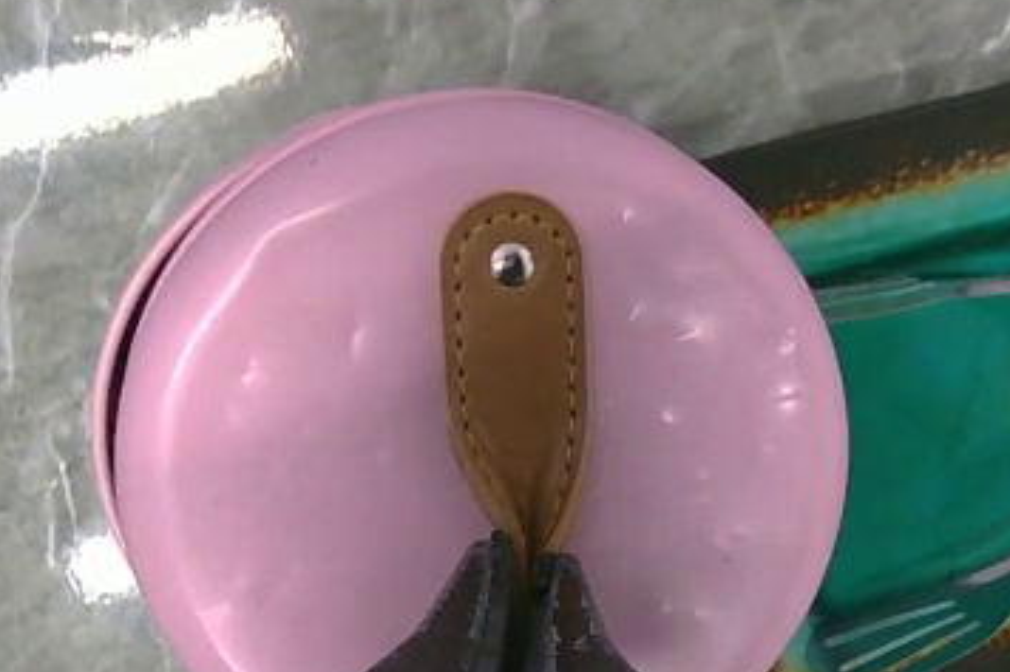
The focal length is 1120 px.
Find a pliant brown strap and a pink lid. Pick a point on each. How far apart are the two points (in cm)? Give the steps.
Pliant brown strap: pixel (514, 347), depth ≈ 14.5 cm
Pink lid: pixel (302, 517), depth ≈ 15.0 cm
Offset in the image plane ≈ 3.7 cm
Depth offset = 15.0 − 14.5 = 0.5 cm
Straight-line distance = √(offset in the image plane² + depth offset²) = √(3.7² + 0.5²) = 3.7 cm
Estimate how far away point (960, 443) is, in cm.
37.0
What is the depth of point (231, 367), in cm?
14.6
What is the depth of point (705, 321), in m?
0.15
